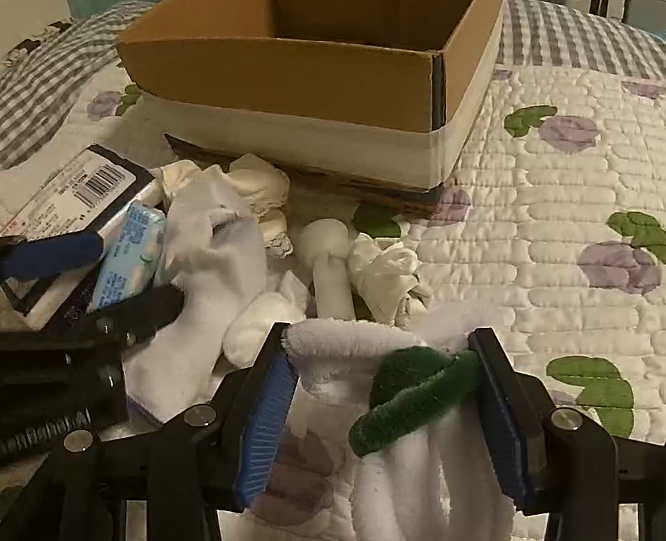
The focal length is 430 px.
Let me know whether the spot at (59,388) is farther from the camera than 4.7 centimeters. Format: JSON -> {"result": true}
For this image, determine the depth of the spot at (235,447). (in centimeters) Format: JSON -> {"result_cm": 7.4}
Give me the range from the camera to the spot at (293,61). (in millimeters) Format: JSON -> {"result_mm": 181}
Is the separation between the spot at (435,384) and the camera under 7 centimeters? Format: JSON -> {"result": false}
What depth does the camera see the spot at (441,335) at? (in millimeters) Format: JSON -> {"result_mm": 115}
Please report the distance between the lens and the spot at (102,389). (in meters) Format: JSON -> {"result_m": 0.116}
